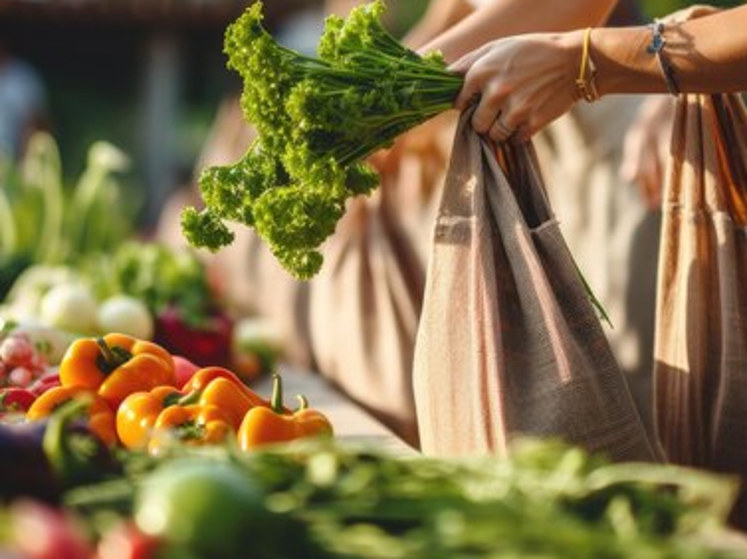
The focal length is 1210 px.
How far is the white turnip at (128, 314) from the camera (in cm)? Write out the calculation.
Edge pixels: (95, 317), (152, 317)
True size ≈ 16.1 cm
Apparent size = 152 - 95 = 57 px
Distance from the camera = focal length · true size / apparent size = 1210 · 16.1 / 57 = 341.8 cm
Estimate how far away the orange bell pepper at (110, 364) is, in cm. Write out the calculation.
Edge pixels: (65, 353), (174, 383)
True size ≈ 21.2 cm
Apparent size = √((174 - 65)² + (383 - 353)²) = 113 px
Distance from the camera = focal length · true size / apparent size = 1210 · 21.2 / 113 = 227.0 cm
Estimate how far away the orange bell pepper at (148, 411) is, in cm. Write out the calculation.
Edge pixels: (168, 385), (124, 446)
True size ≈ 12.4 cm
Apparent size = √((168 - 124)² + (446 - 385)²) = 75 px
Distance from the camera = focal length · true size / apparent size = 1210 · 12.4 / 75 = 200.1 cm
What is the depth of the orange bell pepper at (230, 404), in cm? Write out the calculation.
Edge pixels: (198, 401), (267, 407)
True size ≈ 11.6 cm
Apparent size = √((267 - 198)² + (407 - 401)²) = 69 px
Distance from the camera = focal length · true size / apparent size = 1210 · 11.6 / 69 = 203.4 cm
